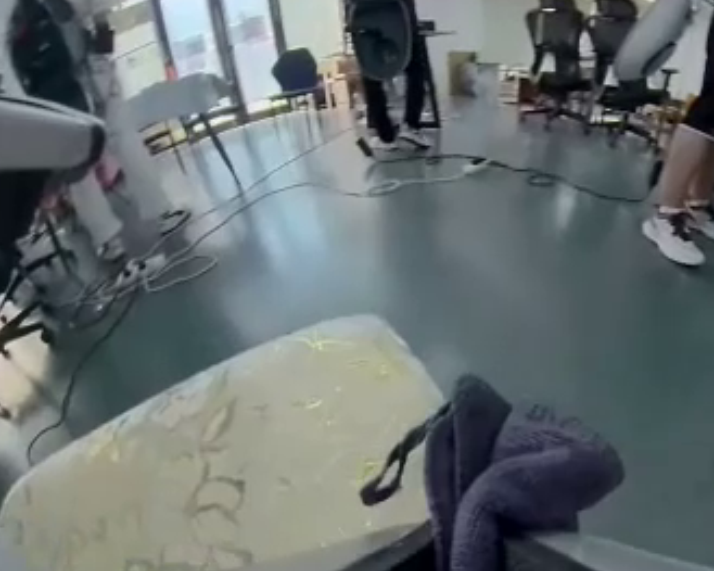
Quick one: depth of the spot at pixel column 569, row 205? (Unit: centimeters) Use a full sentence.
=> Relative to the camera, the spot at pixel column 569, row 205 sits at a depth of 121.7 cm.
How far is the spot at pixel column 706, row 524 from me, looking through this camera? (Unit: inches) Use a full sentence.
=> The camera sees the spot at pixel column 706, row 524 at a depth of 9.3 in.
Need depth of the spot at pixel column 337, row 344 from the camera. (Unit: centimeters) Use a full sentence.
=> The camera is separated from the spot at pixel column 337, row 344 by 19.2 cm.
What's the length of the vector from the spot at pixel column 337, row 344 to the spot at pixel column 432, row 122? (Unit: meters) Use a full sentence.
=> The direct distance between the spot at pixel column 337, row 344 and the spot at pixel column 432, row 122 works out to 2.806 m.
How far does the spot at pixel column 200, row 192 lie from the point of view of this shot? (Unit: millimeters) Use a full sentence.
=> The camera is separated from the spot at pixel column 200, row 192 by 2303 mm.
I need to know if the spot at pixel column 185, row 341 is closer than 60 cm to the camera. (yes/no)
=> No.
